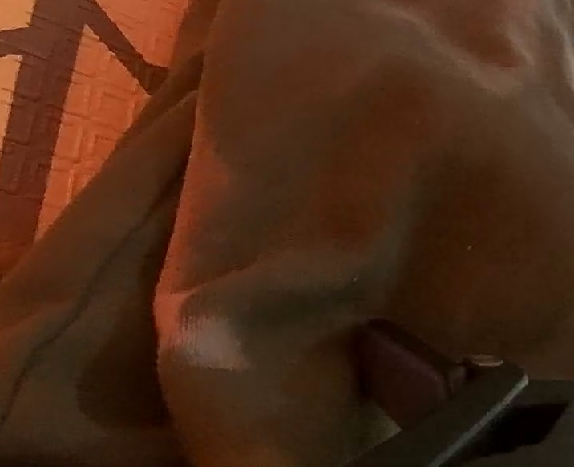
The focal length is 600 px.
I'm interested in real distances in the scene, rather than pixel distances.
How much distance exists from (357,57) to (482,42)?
4.3cm

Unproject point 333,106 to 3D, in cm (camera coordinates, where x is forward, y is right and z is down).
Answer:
(14.9, 1.2, -3.2)

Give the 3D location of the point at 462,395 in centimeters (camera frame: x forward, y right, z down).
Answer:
(9.2, 2.9, 2.6)

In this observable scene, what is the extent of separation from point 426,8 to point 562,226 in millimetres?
76

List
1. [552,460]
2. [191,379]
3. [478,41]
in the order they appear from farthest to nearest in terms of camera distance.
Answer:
[478,41] → [191,379] → [552,460]

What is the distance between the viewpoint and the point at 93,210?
137 mm

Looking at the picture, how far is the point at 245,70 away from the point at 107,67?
0.056 m

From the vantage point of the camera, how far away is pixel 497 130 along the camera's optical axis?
0.149 m

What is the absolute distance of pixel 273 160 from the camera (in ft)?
0.467

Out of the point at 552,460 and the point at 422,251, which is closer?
the point at 552,460

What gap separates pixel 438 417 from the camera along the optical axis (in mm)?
85

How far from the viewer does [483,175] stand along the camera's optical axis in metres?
0.148

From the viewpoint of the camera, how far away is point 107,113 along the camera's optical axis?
0.565ft

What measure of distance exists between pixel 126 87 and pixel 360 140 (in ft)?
0.261

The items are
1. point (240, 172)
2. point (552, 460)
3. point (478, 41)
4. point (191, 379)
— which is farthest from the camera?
point (478, 41)

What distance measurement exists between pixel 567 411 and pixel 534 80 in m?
0.109

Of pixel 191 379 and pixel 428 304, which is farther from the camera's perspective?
pixel 428 304

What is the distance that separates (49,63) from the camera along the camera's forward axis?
164mm

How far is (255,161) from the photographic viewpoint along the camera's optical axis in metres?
0.141

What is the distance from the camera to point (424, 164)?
0.146 metres

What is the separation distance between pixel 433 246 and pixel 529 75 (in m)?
0.061

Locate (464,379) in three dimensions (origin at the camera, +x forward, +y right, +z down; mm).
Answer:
(102, 32, 26)
